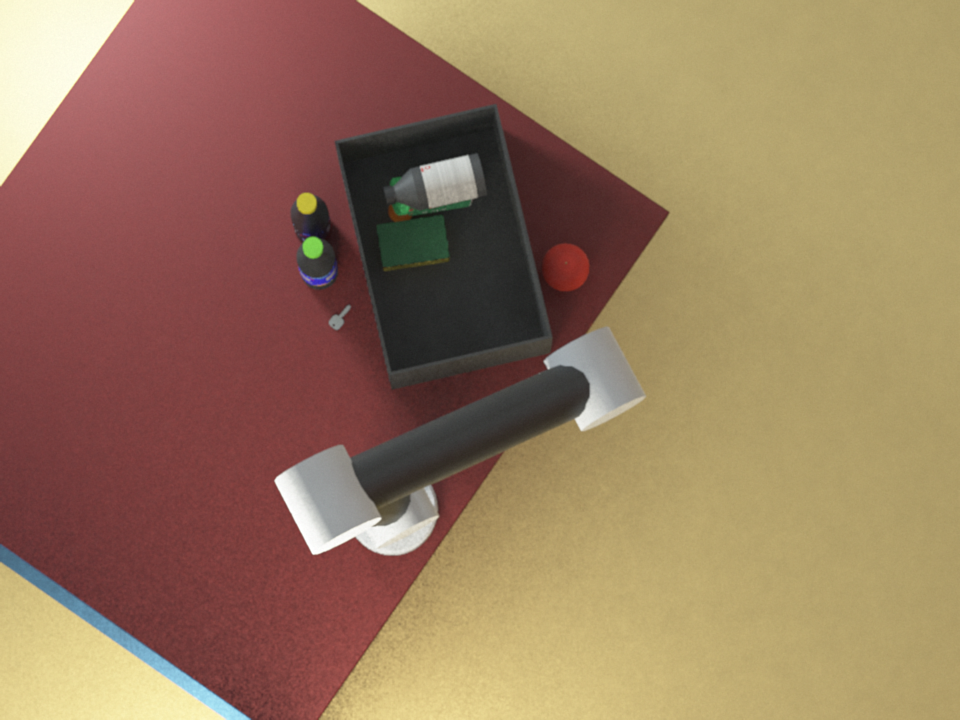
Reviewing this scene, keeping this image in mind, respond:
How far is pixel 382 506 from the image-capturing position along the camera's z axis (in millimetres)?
5112

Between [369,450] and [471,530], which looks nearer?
[369,450]

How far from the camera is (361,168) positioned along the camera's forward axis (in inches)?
225.95

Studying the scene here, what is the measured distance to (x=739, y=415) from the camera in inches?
248.18

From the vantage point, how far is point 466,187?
18.289ft

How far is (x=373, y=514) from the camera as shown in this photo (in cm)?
505.6

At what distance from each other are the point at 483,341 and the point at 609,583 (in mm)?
737

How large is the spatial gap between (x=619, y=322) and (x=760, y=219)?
313mm

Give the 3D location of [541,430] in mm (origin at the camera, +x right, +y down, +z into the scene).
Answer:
(90, 103, 5234)

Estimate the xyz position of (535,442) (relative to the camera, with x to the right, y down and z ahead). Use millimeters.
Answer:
(98, 146, 6297)

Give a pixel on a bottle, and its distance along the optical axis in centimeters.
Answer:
(311, 218), 555.1 centimeters

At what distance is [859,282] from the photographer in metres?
6.337

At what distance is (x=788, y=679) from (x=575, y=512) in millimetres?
473

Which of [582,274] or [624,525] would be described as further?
[624,525]

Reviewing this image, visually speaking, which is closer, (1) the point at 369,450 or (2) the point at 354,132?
(1) the point at 369,450

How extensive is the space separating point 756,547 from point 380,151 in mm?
1079

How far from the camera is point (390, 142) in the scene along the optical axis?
566.5cm

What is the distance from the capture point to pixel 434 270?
5.716 meters
